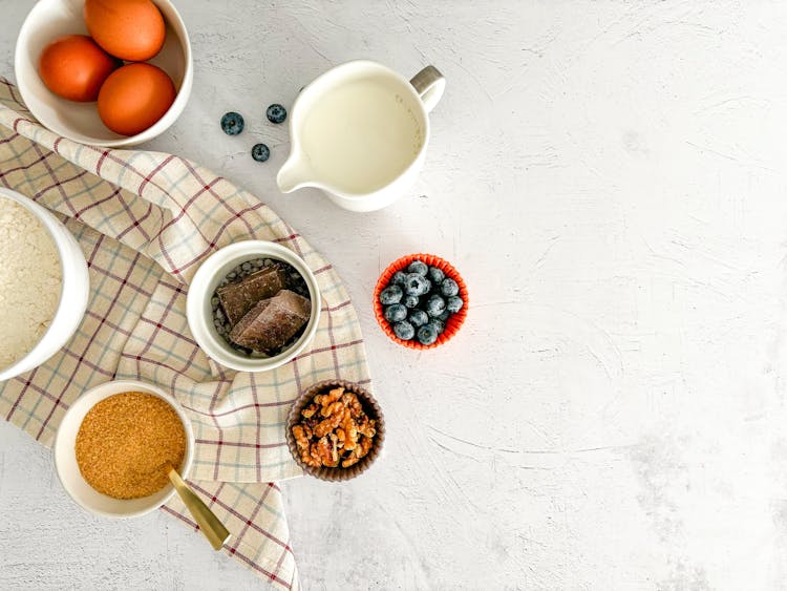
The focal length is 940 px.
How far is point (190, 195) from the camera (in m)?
0.655
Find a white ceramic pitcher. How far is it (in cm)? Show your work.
Location: (360, 133)
Edge pixels: (284, 192), (435, 70)
Size in the image = sqrt((435 - 284)^2 + (192 - 70)^2) = 194 px
True size ≈ 13.0 cm
Depth = focal length * true size / size in the image = 940 * 13.0 / 194 = 63.0 cm
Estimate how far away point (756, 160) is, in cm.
68.4
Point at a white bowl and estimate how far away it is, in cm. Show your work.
Location: (73, 469)
Edge pixels: (102, 514), (121, 380)
Size in the image = sqrt((121 - 102)^2 + (514 - 380)^2) = 135 px
True size ≈ 9.0 cm
Depth = focal length * true size / size in the image = 940 * 9.0 / 135 = 62.7 cm
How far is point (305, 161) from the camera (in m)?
0.617
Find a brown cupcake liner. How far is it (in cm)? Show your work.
Location: (366, 407)
Edge pixels: (328, 380), (344, 480)
Size in the image = sqrt((344 - 328)^2 + (480 - 380)^2) = 101 px
True size ≈ 6.8 cm
Depth = focal length * true size / size in the image = 940 * 6.8 / 101 = 63.3 cm
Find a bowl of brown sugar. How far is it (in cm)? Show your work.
Location: (123, 448)
Edge pixels: (73, 499), (172, 398)
Size in the image = sqrt((172 - 73)^2 + (499 - 398)^2) = 141 px
True size ≈ 9.5 cm
Depth = focal length * true size / size in the image = 940 * 9.5 / 141 = 63.3 cm
